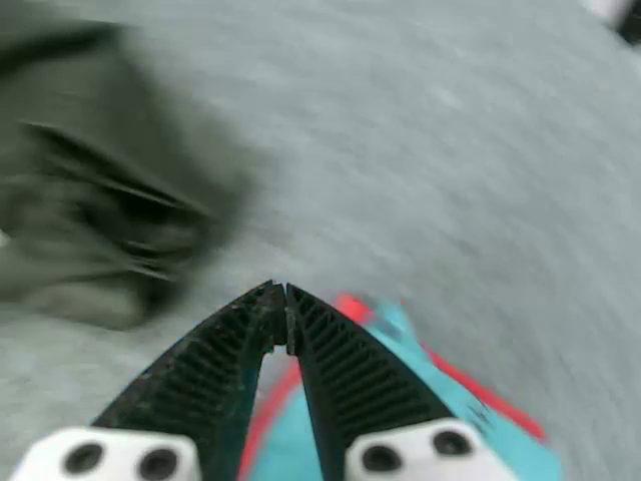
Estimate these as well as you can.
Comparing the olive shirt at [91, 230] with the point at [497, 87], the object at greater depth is the point at [497, 87].
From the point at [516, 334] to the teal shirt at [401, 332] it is 3.9 inches.
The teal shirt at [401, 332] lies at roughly 9.8 inches from the camera.
